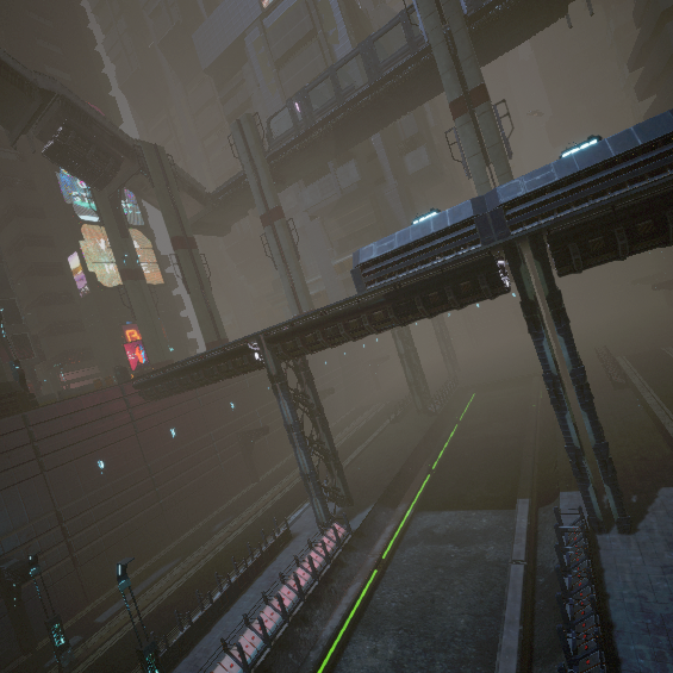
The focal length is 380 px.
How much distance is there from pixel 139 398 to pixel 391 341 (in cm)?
5068

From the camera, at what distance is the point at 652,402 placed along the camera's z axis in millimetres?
25668

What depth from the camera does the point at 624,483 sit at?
18.0 meters

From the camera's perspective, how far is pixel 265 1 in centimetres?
4717

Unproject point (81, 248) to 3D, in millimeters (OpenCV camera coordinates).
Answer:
(-25374, -8720, 37207)

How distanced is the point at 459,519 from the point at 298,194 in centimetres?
3945

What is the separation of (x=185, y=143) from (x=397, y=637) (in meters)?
78.6

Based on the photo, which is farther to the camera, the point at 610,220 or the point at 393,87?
the point at 393,87

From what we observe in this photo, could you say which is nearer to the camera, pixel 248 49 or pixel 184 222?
pixel 184 222

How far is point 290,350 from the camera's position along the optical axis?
67.8ft

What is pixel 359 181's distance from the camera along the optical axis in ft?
130

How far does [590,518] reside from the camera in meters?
15.3

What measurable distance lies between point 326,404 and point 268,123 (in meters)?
31.0

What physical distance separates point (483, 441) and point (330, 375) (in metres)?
23.5

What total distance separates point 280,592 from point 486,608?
333 inches

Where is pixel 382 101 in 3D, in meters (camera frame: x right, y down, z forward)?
(3.43, -17.65, 29.31)

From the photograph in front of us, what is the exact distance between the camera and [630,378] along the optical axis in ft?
102

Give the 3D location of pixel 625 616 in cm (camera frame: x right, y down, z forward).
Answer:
(867, 842, 1155)

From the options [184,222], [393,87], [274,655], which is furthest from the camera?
[184,222]

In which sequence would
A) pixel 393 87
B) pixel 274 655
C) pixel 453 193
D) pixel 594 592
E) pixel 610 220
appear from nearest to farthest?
pixel 594 592, pixel 610 220, pixel 274 655, pixel 393 87, pixel 453 193

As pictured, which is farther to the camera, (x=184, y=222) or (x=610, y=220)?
(x=184, y=222)

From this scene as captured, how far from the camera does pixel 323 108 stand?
101 feet

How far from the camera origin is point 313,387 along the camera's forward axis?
23751mm
